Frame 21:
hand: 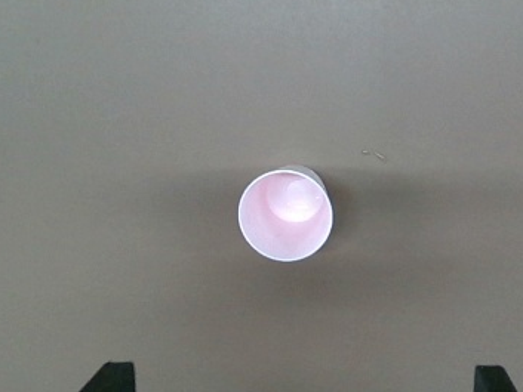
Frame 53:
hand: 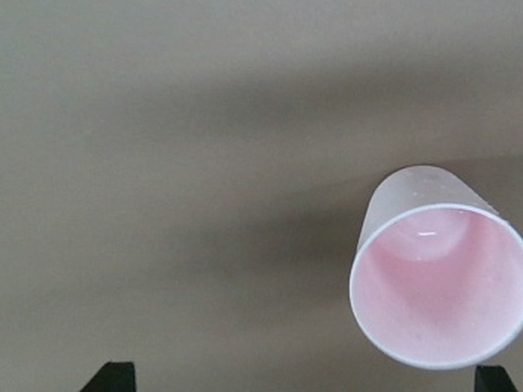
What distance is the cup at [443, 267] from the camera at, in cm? approx. 30 centimetres
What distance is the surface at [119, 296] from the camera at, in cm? approx. 35 centimetres
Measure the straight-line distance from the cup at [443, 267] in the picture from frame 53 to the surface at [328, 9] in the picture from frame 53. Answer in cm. approx. 15 centimetres
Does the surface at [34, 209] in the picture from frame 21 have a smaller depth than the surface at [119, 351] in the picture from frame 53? no
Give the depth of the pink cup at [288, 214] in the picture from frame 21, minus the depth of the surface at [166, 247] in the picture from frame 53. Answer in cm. 22 centimetres
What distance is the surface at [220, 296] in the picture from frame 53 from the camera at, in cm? approx. 34 centimetres
